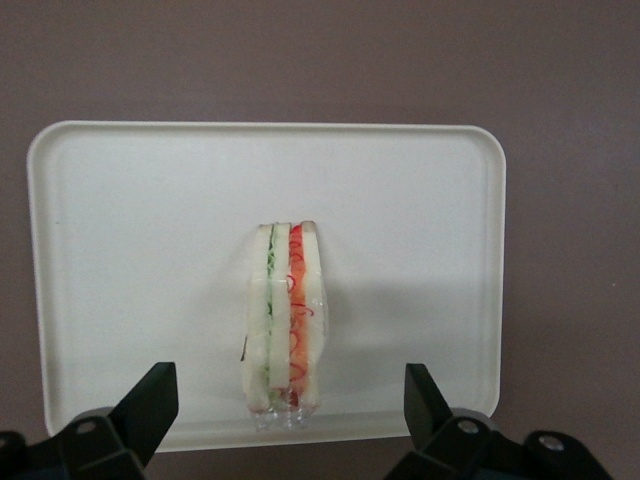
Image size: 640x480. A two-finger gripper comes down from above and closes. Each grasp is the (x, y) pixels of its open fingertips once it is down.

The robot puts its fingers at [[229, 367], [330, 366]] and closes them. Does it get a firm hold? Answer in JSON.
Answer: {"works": true}

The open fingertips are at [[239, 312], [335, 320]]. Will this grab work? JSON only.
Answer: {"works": true}

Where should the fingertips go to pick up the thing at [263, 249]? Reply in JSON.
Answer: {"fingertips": [[233, 314], [341, 316]]}

